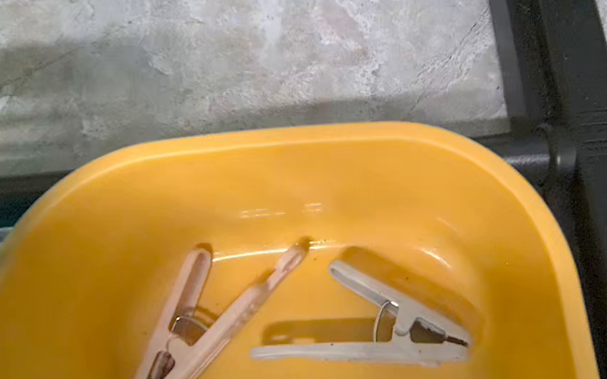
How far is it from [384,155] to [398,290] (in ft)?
0.194

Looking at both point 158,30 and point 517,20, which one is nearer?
point 517,20

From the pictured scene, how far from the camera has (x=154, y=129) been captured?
23.8 centimetres

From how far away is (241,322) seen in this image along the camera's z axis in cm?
18.8

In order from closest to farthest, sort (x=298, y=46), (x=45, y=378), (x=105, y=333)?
1. (x=45, y=378)
2. (x=105, y=333)
3. (x=298, y=46)

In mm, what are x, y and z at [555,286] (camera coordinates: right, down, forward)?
(71, 25, 125)

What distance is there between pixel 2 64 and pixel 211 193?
0.523 feet

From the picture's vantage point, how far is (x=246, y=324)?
191 millimetres

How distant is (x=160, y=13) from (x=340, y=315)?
0.171 metres

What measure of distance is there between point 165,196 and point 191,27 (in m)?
0.117

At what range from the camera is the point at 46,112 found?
25.0 cm

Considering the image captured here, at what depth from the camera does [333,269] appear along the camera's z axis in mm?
187

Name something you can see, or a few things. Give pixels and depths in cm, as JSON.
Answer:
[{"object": "orange tray", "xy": [544, 256], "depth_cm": 13.0}, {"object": "white clothespin", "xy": [368, 351], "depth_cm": 17.2}, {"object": "pink clothespin", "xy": [216, 339], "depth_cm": 18.3}]

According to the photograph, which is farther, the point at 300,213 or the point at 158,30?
the point at 158,30

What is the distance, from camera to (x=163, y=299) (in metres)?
0.194

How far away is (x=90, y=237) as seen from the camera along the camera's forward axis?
0.534 ft

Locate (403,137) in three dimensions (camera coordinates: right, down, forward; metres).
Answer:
(0.031, -0.014, 0.145)

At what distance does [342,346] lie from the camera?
173 millimetres
